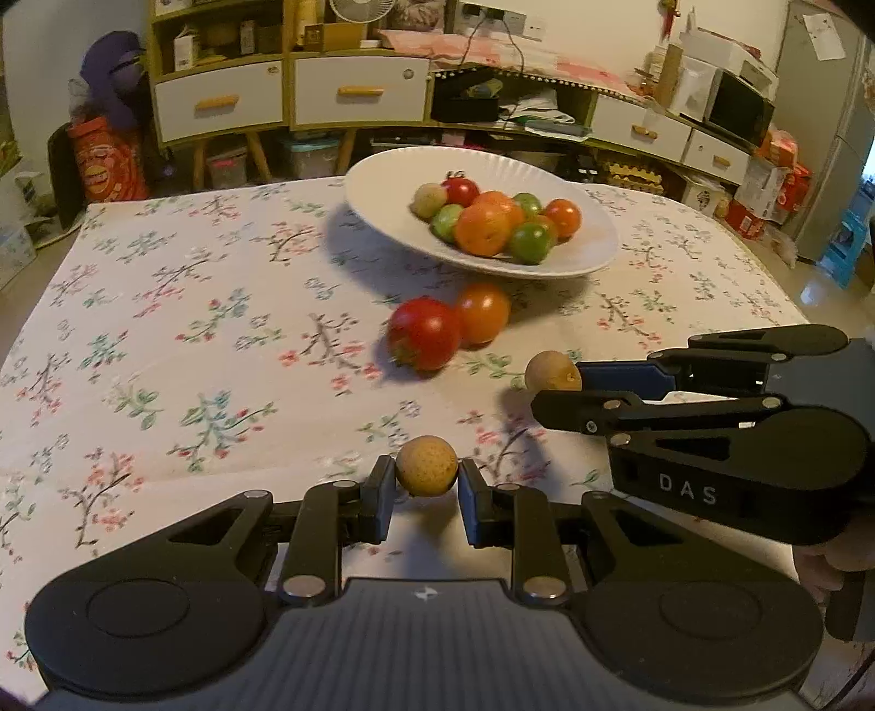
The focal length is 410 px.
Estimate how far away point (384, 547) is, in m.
0.155
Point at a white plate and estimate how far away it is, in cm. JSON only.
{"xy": [381, 184], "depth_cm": 29.1}
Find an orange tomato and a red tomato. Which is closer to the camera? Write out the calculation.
Orange tomato: at (481, 228), depth ≈ 24.6 cm
Red tomato: at (424, 334), depth ≈ 19.7 cm
Compare the depths: 19.7 < 24.6
Answer: red tomato
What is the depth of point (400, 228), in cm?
26.3
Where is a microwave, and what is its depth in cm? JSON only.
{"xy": [712, 97], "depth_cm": 94.0}
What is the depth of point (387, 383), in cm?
20.8
